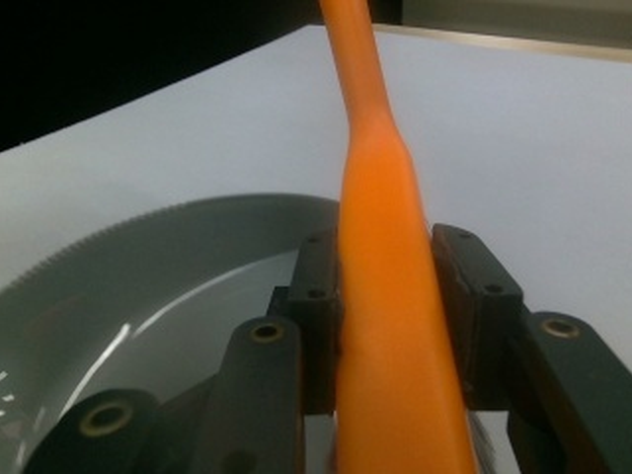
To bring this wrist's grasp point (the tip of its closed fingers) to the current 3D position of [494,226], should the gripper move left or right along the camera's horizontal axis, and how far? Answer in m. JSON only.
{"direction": "right", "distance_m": 0.067}

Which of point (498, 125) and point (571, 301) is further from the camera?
point (498, 125)

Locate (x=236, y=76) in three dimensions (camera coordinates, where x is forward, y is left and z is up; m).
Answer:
(0.411, 0.075, 0.152)

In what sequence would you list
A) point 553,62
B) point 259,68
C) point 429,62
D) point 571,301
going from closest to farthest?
point 571,301
point 553,62
point 429,62
point 259,68

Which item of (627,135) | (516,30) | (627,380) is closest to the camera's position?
(627,380)

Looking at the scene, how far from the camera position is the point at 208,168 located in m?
0.278

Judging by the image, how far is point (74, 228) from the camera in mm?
246

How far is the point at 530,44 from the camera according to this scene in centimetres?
42.9

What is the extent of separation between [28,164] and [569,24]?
1407mm

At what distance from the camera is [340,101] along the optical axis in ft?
1.097

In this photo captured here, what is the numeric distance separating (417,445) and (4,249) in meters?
0.253

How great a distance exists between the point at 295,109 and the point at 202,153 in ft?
0.270

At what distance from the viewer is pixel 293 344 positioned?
0.067 meters

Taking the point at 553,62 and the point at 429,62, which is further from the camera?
the point at 429,62

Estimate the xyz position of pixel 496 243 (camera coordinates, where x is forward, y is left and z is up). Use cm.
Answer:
(18.7, -8.1, -0.3)

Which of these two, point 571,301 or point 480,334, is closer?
point 480,334

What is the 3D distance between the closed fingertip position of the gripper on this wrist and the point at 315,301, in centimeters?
4.0

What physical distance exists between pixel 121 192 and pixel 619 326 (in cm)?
26.6

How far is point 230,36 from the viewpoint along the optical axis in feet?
2.522

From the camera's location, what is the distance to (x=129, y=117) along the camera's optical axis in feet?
1.200

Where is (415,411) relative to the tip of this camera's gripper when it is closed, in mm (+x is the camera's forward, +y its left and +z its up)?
(-44, 1, -22)

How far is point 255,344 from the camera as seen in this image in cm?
6.8

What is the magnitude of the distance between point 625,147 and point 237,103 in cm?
27.8

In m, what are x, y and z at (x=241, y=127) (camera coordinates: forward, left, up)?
(0.321, 0.054, 0.081)

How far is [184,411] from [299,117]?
279 millimetres

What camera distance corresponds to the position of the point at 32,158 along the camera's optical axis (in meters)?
0.324

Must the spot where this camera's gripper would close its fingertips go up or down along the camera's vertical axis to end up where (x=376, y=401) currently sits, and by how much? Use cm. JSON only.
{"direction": "down", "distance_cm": 2.1}
